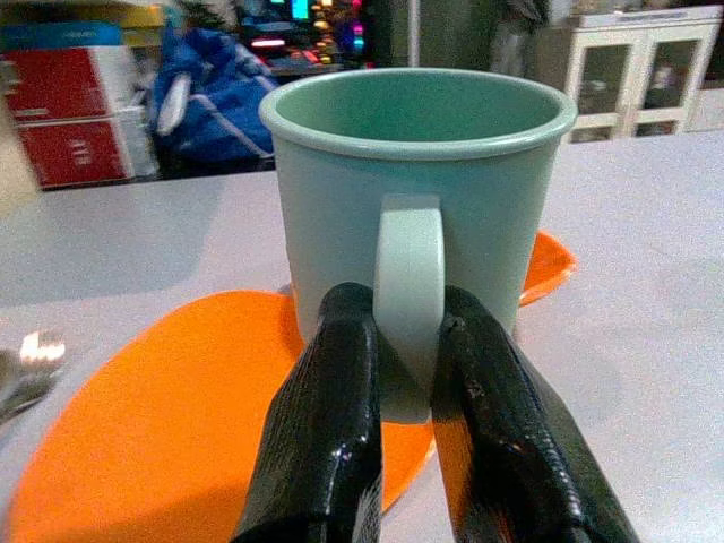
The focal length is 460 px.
Q1. Is the mug handle less broad than 3 cm? (Y/N)
A1. Y

Q2. In the image, to move the mug handle to the pale green ceramic mug, is the direction down or up?
A2. up

